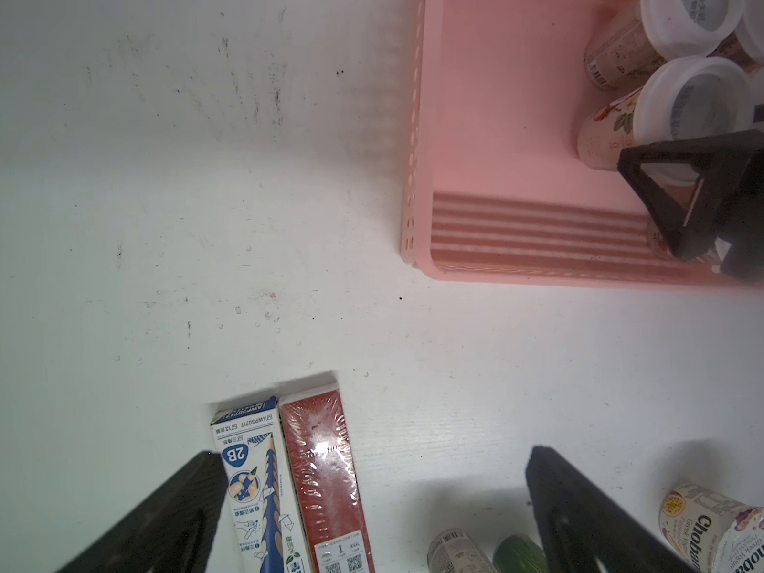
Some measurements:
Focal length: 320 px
Given the Chobani cup @ [726, 535] and the pink basket @ [509, 213], the closer one to the gripper is the pink basket.
